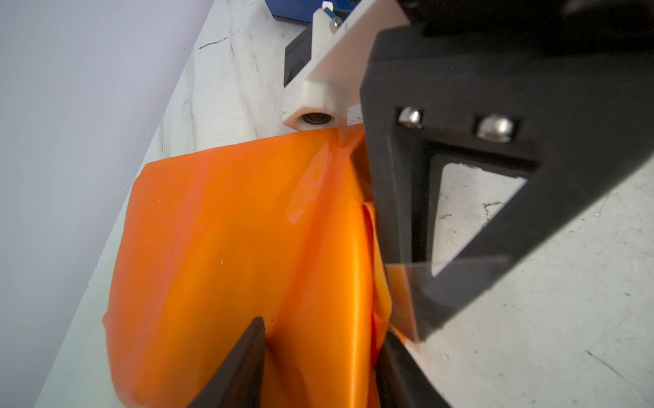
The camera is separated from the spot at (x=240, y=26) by 0.383 meters.
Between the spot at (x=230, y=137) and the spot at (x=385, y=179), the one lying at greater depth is the spot at (x=230, y=137).
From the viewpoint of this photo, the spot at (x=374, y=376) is 0.075 meters away.
